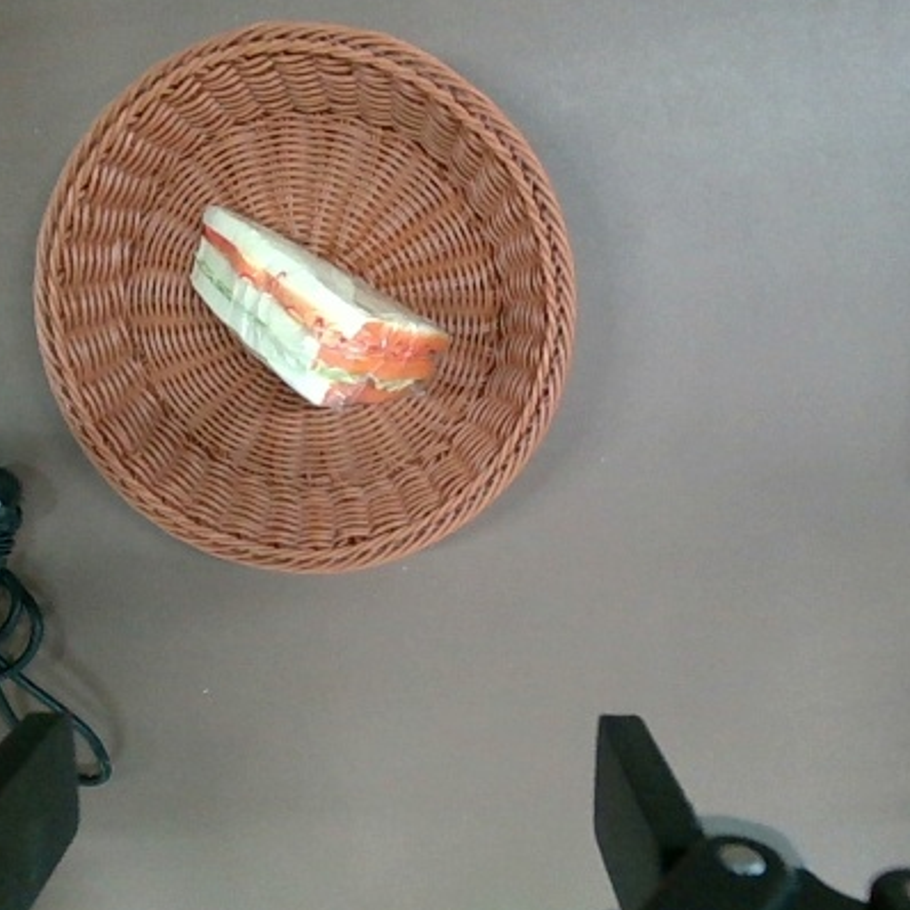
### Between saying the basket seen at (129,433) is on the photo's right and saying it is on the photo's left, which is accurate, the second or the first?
The second

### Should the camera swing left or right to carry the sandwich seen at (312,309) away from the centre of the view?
Right

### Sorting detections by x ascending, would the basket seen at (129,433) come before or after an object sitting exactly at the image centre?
Before

